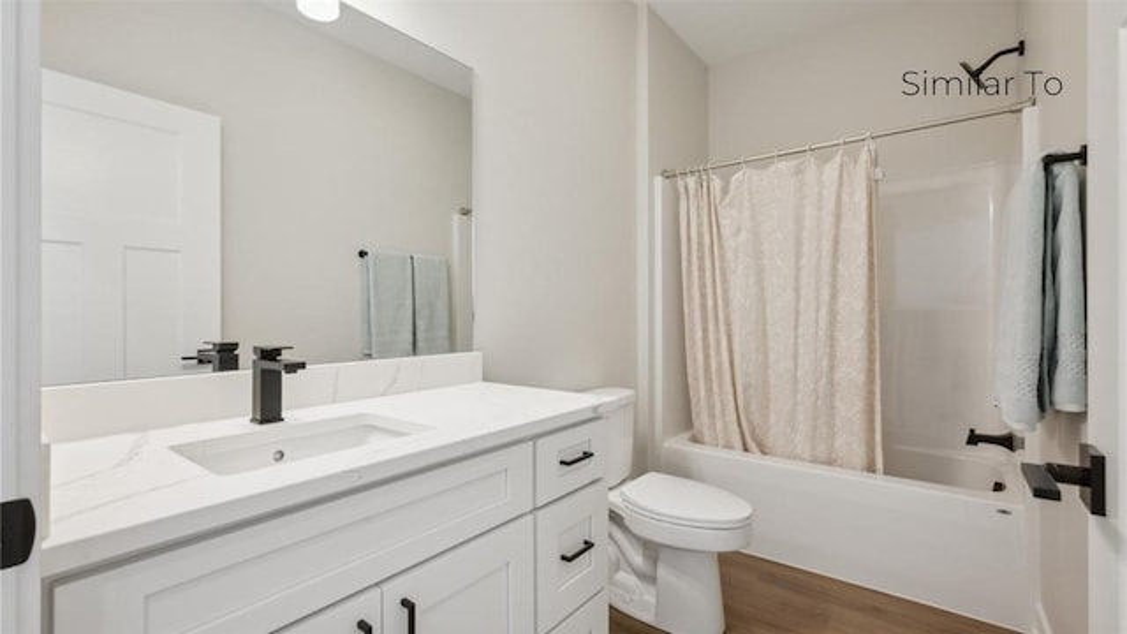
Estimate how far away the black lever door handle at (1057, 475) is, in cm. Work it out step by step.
Endpoints: (1020, 471), (1105, 471)
True size ≈ 11.2 cm
Size in the image = 1105 − 1020 = 85 px
Focal length ≈ 520 px
Distance = focal length × true size / size in the image = 520 × 11.2 / 85 = 68.5 cm
